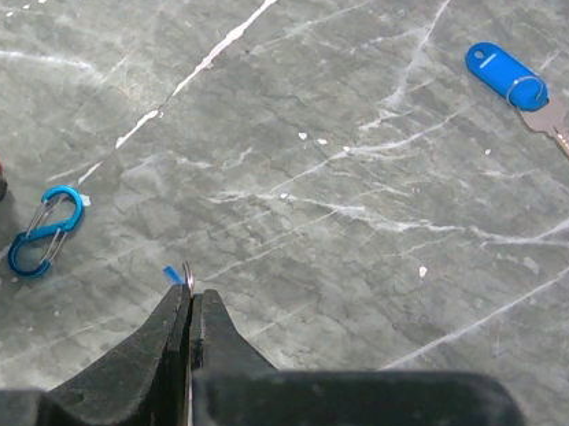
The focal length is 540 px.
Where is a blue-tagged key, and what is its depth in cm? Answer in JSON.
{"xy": [497, 69], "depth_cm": 28.9}
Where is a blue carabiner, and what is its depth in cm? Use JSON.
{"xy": [58, 230], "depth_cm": 27.5}
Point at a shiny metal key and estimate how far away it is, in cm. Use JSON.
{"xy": [549, 121], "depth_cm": 28.4}
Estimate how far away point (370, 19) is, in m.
0.305
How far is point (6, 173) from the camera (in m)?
0.291
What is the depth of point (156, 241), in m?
0.278
